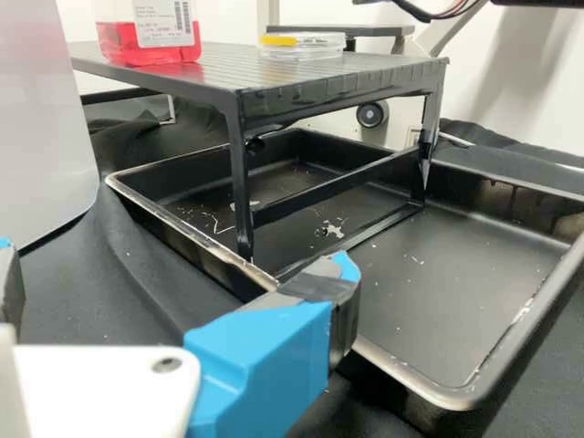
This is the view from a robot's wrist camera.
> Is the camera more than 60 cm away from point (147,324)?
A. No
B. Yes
A. No
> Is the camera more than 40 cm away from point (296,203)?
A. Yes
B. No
B. No
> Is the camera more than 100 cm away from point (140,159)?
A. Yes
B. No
B. No
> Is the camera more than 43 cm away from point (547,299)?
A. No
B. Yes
A. No
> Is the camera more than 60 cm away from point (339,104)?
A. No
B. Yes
A. No
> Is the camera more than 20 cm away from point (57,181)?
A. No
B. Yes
B. Yes
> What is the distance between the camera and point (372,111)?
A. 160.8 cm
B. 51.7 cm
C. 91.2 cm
B. 51.7 cm
